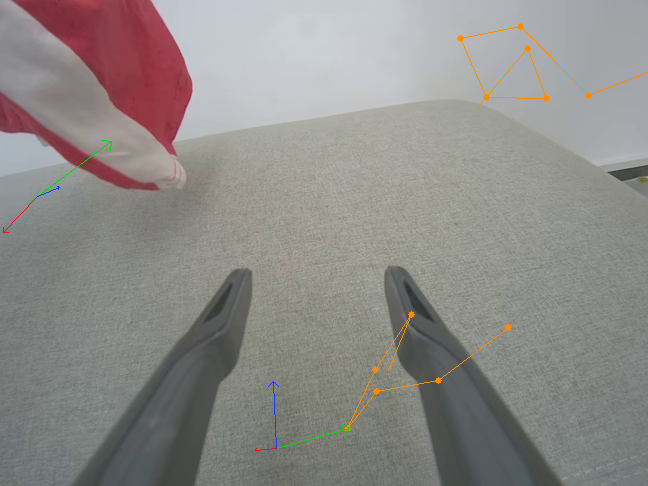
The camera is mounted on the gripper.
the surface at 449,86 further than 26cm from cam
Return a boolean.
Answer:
True
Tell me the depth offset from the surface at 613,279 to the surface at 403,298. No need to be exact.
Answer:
-11cm
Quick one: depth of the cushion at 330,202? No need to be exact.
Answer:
28cm
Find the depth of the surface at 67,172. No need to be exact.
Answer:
40cm
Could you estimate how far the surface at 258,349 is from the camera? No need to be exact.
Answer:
19cm
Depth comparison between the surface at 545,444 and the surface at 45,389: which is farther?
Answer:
The surface at 45,389
